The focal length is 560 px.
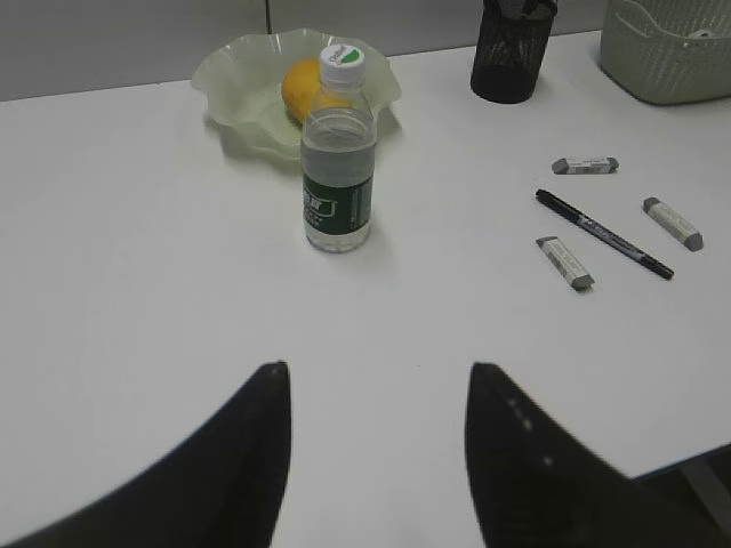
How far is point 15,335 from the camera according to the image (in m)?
0.414

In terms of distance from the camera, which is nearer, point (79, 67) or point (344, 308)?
point (344, 308)

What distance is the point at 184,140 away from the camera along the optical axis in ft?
1.937

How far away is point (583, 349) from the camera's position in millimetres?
427

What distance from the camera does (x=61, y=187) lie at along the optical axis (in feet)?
1.737

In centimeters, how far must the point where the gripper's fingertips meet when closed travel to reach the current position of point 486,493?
2.7

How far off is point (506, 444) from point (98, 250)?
45.8cm

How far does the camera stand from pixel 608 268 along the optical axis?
19.14 inches

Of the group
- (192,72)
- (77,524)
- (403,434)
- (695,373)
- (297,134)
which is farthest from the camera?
(192,72)

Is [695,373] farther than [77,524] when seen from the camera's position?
Yes

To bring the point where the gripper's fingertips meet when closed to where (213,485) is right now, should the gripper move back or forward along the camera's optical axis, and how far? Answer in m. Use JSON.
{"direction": "back", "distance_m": 0.046}

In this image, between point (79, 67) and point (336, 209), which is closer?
point (336, 209)

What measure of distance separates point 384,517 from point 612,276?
281 mm

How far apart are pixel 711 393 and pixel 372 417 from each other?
244mm

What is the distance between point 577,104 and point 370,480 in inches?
20.36

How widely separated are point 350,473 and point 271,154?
13.42 inches

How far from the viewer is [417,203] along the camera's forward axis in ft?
1.756

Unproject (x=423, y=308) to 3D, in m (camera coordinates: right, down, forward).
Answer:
(0.046, 0.043, 0.446)

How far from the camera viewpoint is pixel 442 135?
61.7 centimetres

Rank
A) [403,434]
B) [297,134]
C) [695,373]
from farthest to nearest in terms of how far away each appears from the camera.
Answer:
[297,134] > [695,373] > [403,434]

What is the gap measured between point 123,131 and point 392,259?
329 mm

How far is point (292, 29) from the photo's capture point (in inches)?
27.03

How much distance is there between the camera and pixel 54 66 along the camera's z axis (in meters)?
0.625

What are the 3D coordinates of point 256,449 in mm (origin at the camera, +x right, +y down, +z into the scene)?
(-17, 31, 91)

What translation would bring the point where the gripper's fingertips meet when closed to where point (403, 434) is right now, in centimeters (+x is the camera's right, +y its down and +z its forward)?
(2.3, 8.4, 25.2)

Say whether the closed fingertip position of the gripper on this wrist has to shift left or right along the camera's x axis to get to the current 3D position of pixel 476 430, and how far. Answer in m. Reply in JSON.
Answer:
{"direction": "right", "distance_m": 0.019}

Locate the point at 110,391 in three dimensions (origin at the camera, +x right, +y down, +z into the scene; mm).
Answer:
(-174, 93, 386)
